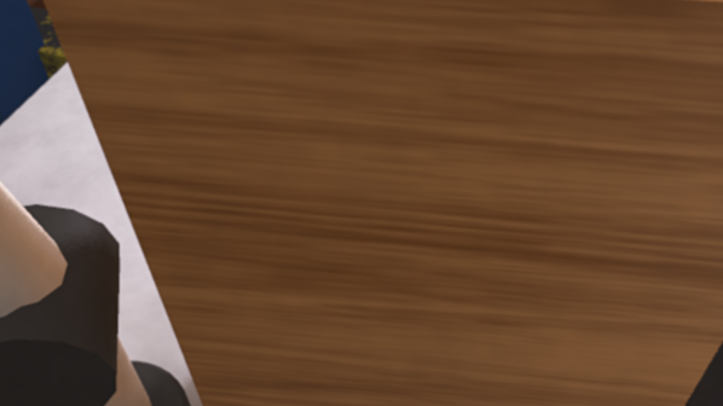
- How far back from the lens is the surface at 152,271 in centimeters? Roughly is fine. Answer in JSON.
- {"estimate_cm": 34}
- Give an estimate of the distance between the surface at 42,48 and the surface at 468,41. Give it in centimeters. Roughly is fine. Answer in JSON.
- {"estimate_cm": 161}
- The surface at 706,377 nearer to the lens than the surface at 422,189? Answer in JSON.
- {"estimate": false}
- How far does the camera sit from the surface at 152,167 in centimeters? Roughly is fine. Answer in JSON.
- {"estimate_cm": 29}
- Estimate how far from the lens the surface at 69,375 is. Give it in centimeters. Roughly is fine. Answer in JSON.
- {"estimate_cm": 40}
